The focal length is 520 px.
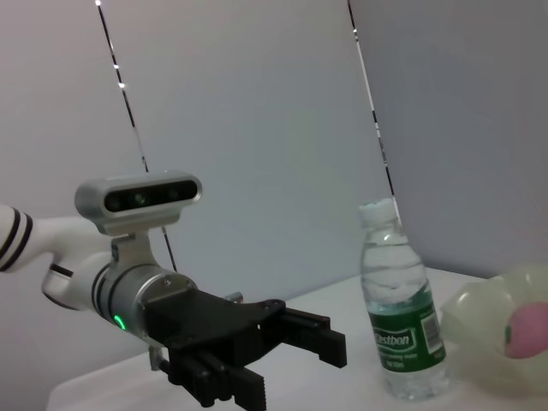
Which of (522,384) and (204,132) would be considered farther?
(204,132)

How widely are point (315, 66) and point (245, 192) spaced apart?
0.805ft

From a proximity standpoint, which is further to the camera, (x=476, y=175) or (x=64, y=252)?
(x=476, y=175)

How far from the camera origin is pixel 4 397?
770 mm

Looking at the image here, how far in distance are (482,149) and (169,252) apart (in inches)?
19.33

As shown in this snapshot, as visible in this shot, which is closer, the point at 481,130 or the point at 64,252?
the point at 64,252

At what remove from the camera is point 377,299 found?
45.9 centimetres

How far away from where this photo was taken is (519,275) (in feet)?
1.800

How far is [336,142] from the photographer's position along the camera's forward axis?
898mm

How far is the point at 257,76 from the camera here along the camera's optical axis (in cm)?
85.5

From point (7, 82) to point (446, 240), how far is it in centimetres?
69.8

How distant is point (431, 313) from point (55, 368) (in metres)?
0.597

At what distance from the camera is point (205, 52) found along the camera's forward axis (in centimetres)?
83.1

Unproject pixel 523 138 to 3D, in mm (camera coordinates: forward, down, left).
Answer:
(615, -81, -286)

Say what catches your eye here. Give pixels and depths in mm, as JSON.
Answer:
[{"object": "plate", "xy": [488, 322], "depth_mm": 520}, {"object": "bottle", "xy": [400, 317], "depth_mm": 449}]

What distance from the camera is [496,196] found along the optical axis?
27.05 inches

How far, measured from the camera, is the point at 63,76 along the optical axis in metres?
0.772

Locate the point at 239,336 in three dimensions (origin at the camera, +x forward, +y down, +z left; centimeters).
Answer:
(30.3, 7.6, 2.4)
